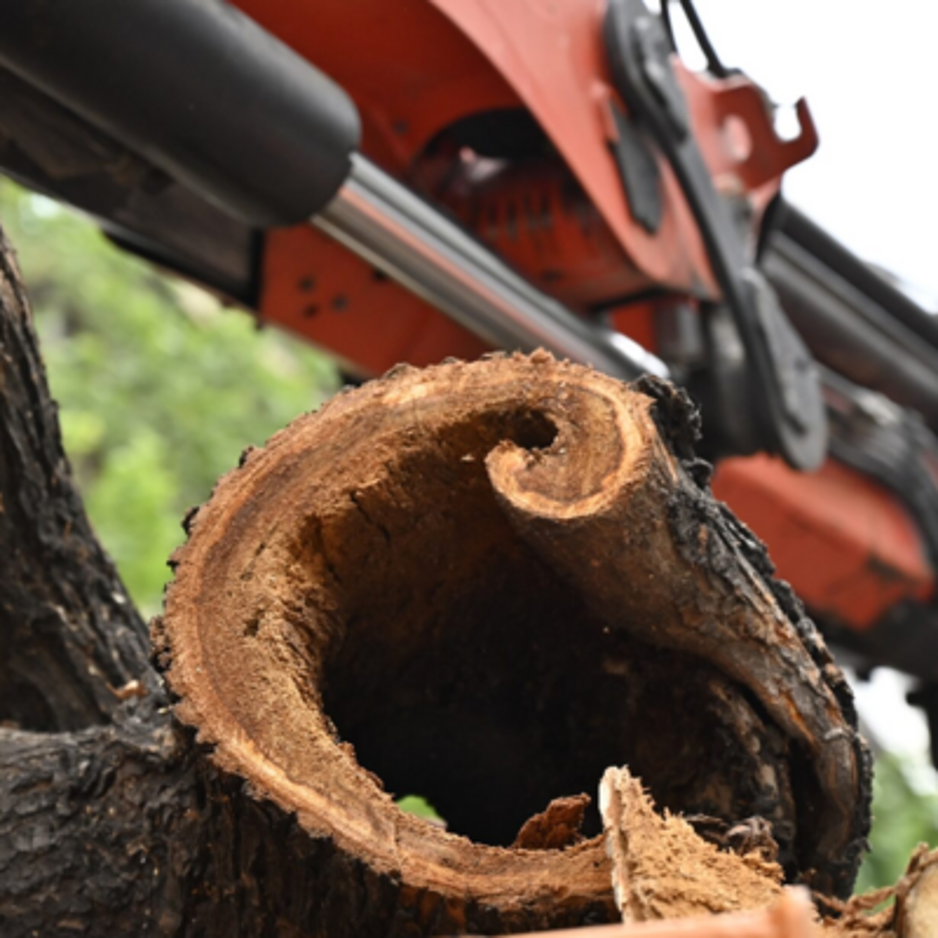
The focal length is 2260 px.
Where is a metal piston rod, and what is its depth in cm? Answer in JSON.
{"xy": [458, 273], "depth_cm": 213.9}
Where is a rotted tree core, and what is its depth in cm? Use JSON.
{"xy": [500, 631], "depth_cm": 165.4}
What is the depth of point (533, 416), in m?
1.543
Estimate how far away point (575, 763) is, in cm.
165.8
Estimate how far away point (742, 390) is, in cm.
230.6
